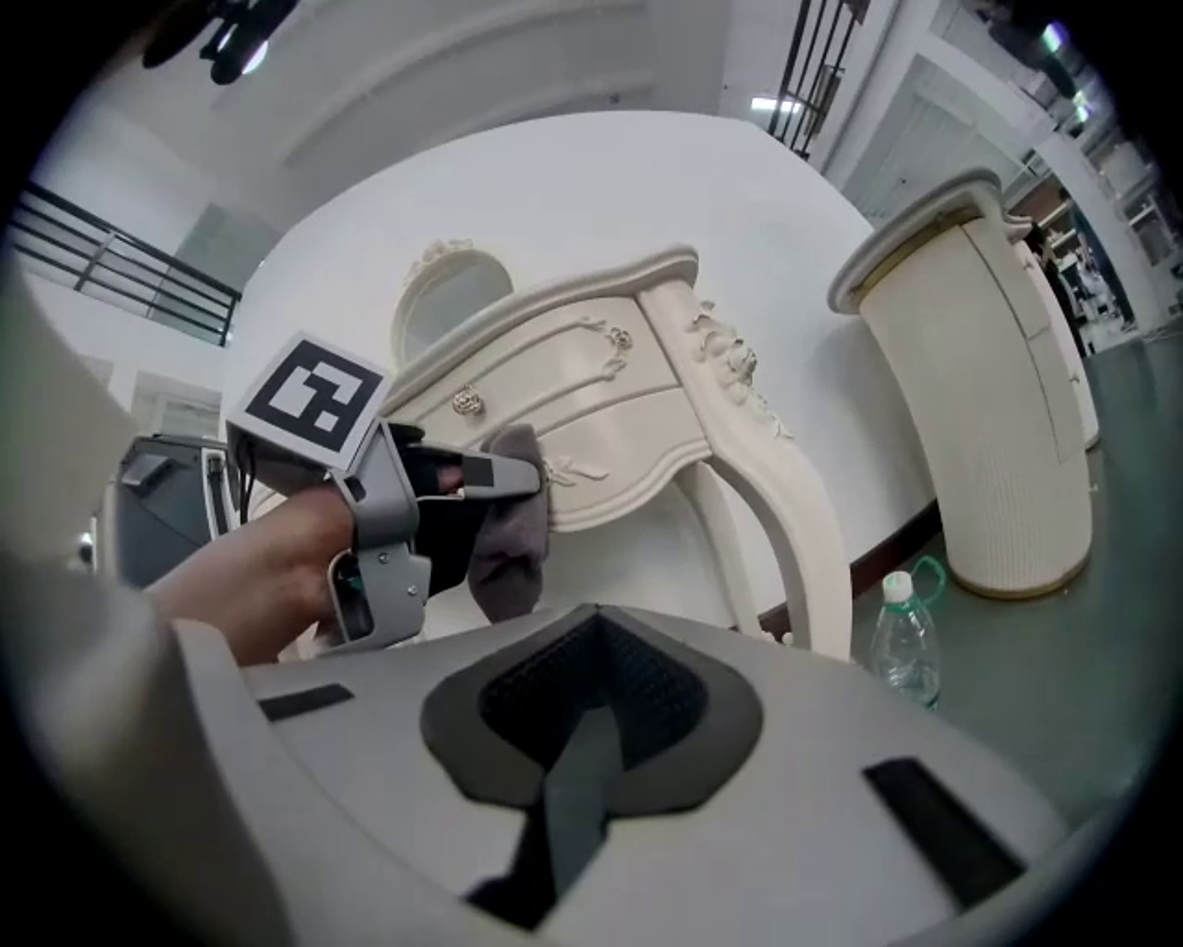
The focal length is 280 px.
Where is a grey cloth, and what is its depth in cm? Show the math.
Position in the image: (511, 544)
Opposite edges: (484, 520), (547, 527)
Size in pixels = sqrt((547 - 484)^2 + (527 - 520)^2) = 63 px
Physical size ≈ 4.4 cm
Distance from the camera = focal length * physical size / size in pixels = 280 * 4.4 / 63 = 19.6 cm
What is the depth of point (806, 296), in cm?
65.3
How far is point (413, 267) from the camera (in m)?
0.780
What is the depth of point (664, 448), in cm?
24.3
